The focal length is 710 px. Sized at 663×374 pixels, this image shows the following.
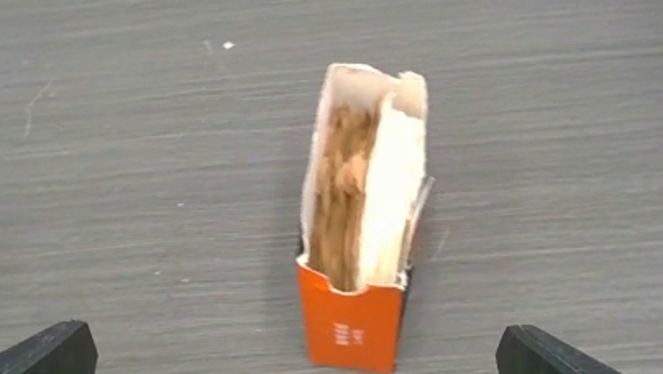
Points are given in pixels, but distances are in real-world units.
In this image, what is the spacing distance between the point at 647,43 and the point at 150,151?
407 mm

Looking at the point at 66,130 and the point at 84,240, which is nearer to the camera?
the point at 84,240

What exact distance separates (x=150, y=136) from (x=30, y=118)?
0.107 m

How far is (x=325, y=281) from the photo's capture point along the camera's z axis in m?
0.339

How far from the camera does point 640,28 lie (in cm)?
60.1

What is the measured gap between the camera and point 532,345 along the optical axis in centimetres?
13.1

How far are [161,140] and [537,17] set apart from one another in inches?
12.92

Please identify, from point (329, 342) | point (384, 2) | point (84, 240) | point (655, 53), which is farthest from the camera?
point (384, 2)

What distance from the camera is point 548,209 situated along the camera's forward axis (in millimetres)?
507

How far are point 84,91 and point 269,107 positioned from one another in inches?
6.28

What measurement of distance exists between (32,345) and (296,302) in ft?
1.164

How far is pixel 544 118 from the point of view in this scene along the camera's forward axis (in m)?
0.553

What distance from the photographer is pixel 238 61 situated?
1.987 feet

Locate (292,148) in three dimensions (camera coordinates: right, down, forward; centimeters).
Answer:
(-3.0, -2.8, 54.9)

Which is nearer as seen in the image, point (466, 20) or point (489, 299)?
point (489, 299)

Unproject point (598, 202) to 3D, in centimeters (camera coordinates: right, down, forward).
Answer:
(18.7, 1.2, 50.7)

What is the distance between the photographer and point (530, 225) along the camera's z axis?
499 mm

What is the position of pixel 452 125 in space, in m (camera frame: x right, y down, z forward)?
(0.092, -0.046, 0.554)

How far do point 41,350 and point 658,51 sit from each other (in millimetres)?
575

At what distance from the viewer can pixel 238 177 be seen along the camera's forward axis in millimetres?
536

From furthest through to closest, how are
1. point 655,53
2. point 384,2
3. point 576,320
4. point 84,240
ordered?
point 384,2, point 655,53, point 84,240, point 576,320

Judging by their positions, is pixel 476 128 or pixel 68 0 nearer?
pixel 476 128

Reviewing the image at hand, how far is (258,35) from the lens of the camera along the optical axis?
62.2 centimetres
